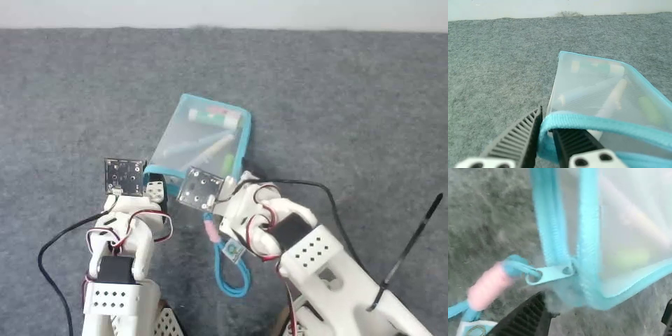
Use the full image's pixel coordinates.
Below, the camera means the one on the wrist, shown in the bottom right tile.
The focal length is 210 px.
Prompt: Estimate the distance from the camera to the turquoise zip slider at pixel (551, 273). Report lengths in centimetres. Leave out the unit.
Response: 10.4

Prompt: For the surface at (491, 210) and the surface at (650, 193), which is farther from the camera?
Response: surface at (650, 193)

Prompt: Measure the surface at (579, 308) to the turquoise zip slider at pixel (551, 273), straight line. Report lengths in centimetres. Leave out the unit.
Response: 10.5

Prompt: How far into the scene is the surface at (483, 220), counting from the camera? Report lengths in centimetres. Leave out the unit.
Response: 18.7

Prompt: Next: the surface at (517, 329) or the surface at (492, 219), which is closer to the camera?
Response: surface at (517, 329)

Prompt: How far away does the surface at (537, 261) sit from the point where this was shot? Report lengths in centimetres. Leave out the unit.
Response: 19.3

